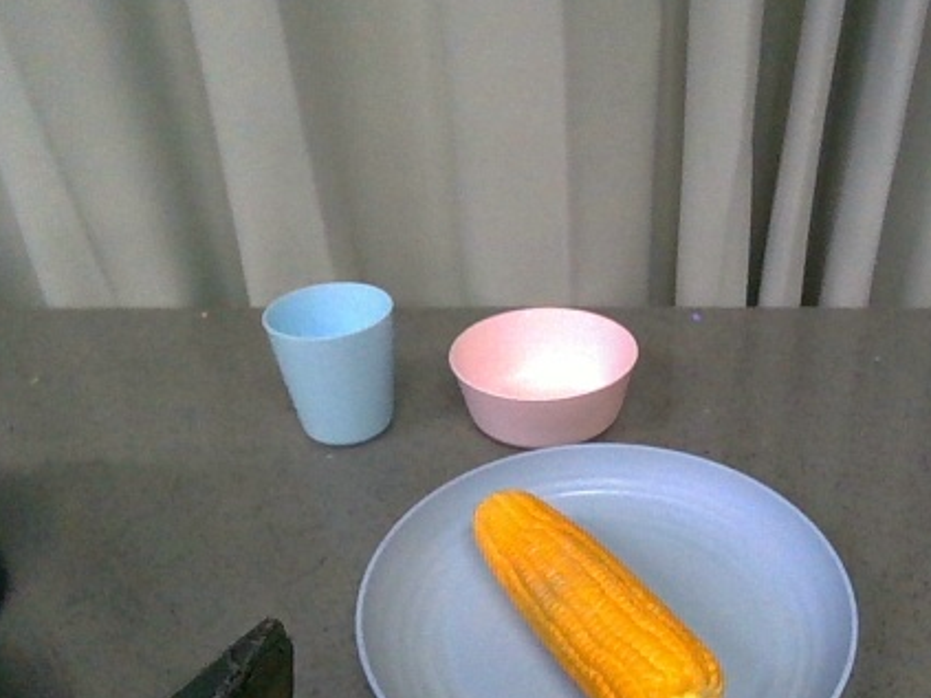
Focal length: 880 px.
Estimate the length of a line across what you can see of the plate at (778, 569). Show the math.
Actual size ≈ 22.2 cm
Edge pixels: (355, 628), (857, 628)
Size in pixels = 857 - 355 = 502 px
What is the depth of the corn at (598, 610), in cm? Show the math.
Actual size ≈ 4.9 cm
Edge pixels: (552, 657), (633, 576)
Size in pixels = √((633 - 552)² + (657 - 576)²) = 115 px
Distance = focal length × actual size / size in pixels = 880 × 4.9 / 115 = 37.5 cm
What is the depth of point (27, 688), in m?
0.395
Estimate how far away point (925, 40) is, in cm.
61.6
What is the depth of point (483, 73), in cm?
62.5
